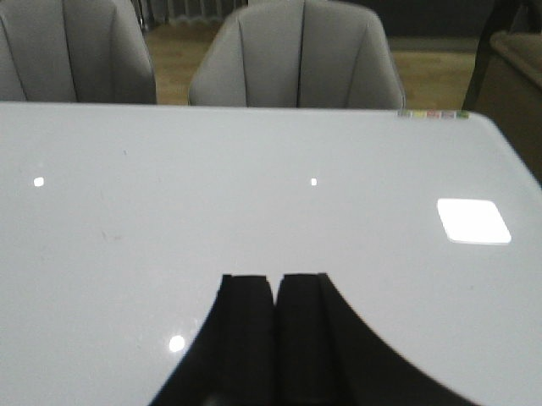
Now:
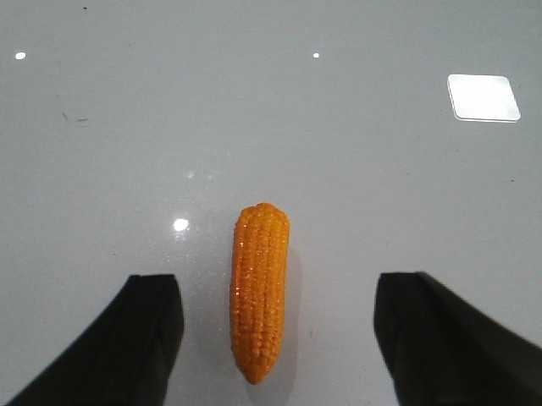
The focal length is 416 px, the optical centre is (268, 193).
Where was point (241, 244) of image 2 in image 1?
hidden
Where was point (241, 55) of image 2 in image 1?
[249, 186]
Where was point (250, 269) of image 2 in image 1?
hidden
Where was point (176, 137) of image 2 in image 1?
[195, 251]
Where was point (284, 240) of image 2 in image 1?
hidden
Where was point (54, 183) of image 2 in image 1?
[92, 289]
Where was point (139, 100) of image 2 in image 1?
[165, 221]
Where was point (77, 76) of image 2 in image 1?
[116, 203]
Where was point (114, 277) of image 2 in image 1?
[139, 369]
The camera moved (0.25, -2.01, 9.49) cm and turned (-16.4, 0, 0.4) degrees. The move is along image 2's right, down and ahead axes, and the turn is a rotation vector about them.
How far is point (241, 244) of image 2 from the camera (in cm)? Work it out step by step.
Same point in image 1: hidden, so can't triangulate
Estimated depth ≈ 32.6 cm
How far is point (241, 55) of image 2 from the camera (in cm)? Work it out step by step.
Same point in image 1: (249, 186)
Lens distortion: small
With the camera's turn undone = (249, 186) rotated by (16.4, 0, -0.4) degrees = (248, 63)
Shift in y = 63 - 55 = 8 px, too small to triangulate
Estimated depth ≈ 52.2 cm
